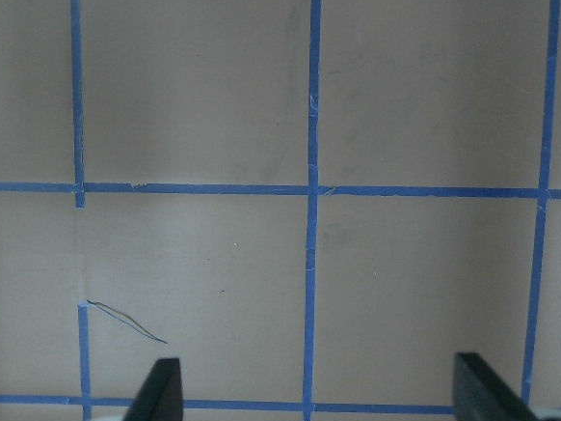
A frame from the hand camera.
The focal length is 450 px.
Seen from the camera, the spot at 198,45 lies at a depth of 17.8 inches.
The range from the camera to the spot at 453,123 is 18.0 inches.
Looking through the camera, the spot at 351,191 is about 18.4 inches away.
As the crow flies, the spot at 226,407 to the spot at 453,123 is 15.4 inches.
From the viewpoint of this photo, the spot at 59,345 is 19.6 inches away.
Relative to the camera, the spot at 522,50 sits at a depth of 17.5 inches.
